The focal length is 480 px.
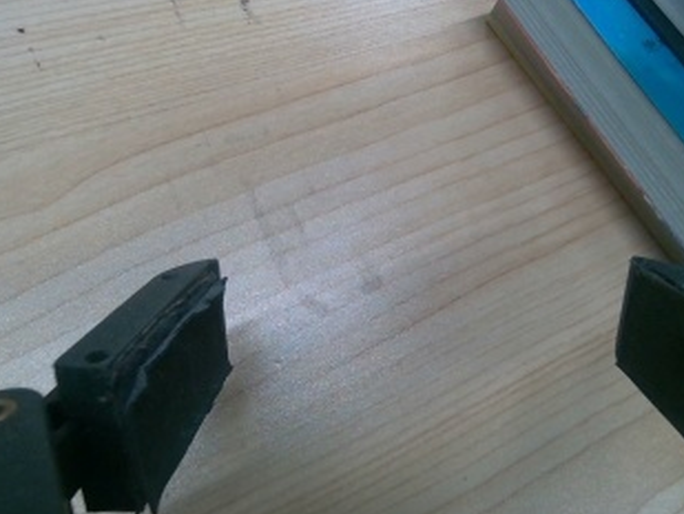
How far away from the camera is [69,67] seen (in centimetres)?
14.2

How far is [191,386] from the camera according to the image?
0.263ft

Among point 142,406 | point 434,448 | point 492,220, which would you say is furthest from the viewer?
point 492,220

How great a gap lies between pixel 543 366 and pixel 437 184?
5.9cm

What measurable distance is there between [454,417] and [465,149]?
79 millimetres

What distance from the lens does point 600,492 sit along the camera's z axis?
116 millimetres

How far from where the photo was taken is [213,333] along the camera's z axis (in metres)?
0.087

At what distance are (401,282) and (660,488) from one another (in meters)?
0.084

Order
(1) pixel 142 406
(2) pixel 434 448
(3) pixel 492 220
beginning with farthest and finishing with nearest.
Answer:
1. (3) pixel 492 220
2. (2) pixel 434 448
3. (1) pixel 142 406

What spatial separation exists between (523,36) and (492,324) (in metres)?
0.092

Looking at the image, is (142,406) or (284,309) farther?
(284,309)

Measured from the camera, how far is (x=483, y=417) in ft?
0.394

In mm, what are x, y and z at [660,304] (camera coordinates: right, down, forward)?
(55, 8, 80)

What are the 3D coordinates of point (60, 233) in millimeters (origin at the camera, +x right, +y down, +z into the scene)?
(-71, -6, 126)

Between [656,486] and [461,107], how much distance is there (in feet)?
0.391

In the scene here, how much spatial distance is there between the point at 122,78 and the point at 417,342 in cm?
11.3

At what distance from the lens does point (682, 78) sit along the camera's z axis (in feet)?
0.383

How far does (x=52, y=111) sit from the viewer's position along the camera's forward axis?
0.137m

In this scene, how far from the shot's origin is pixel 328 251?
0.131m

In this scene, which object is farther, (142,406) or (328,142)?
(328,142)

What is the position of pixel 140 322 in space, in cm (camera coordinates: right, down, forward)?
(-2.9, 0.9, 7.0)

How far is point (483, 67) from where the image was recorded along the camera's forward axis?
0.515ft
